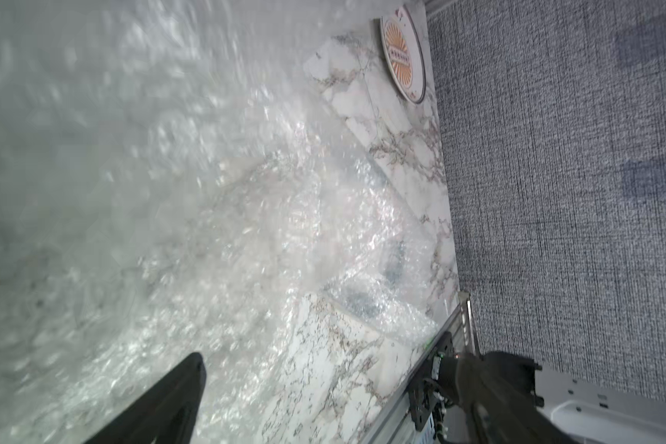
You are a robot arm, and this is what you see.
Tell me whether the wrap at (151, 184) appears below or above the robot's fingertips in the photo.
above
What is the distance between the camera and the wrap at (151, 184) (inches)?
roughly 6.2 inches
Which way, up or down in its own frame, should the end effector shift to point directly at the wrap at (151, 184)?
up
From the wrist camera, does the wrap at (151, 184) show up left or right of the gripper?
left
